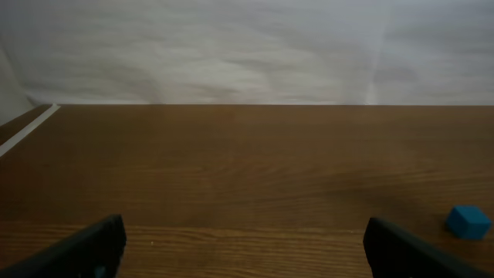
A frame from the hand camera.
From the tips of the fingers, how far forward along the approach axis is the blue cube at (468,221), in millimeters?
I'd say 154 mm.
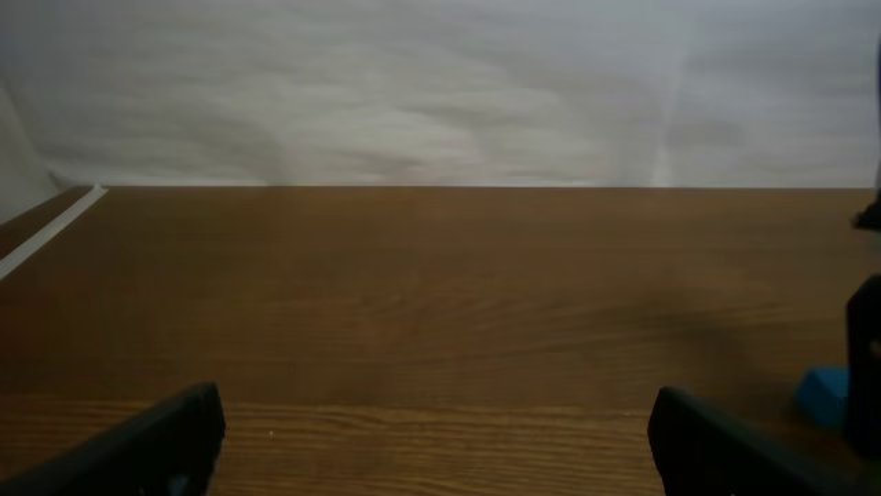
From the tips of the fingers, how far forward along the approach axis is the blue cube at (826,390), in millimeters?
I'd say 158 mm.
